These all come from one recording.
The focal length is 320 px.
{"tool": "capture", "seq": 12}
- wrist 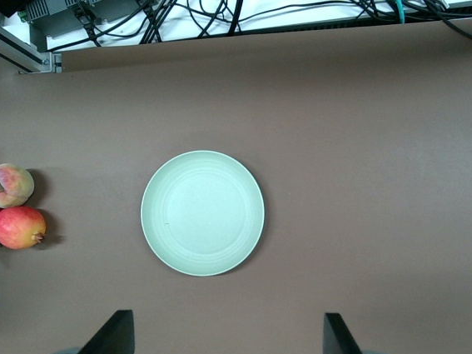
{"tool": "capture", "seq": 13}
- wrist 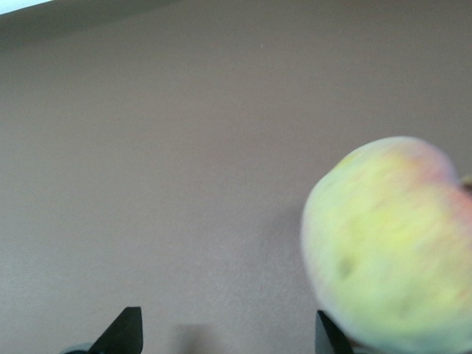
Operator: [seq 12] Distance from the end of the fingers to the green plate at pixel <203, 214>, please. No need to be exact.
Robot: 18 inches
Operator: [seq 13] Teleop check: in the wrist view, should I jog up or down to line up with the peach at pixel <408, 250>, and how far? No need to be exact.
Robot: up: 2 inches
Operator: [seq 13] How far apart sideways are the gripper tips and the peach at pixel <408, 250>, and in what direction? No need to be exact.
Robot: right: 3 inches
